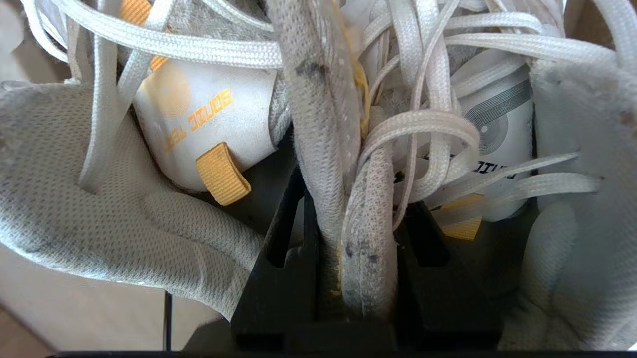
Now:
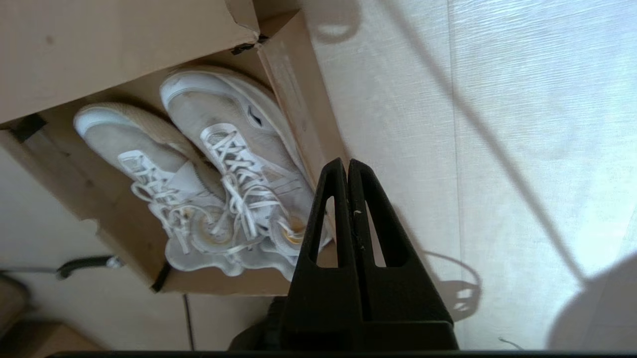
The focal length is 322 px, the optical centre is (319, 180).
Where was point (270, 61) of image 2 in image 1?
out of view
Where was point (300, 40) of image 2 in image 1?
out of view
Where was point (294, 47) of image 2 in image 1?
out of view
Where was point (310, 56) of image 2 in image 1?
out of view
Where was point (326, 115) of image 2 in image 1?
out of view
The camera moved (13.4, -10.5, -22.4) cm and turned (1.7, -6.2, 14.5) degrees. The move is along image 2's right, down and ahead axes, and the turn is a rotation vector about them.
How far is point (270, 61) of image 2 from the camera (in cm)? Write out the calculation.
Match in image 1: out of view, so can't triangulate
Depth by eye ≈ 23.0 cm
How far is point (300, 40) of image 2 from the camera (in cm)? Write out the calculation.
Match in image 1: out of view, so can't triangulate
Depth by eye ≈ 30.1 cm
